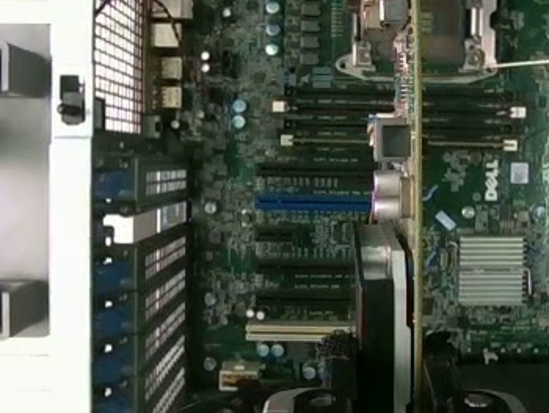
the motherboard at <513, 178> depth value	383 mm
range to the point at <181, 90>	387 mm
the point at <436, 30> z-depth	379 mm
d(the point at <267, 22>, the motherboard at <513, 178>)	187 mm
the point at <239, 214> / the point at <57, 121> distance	165 mm
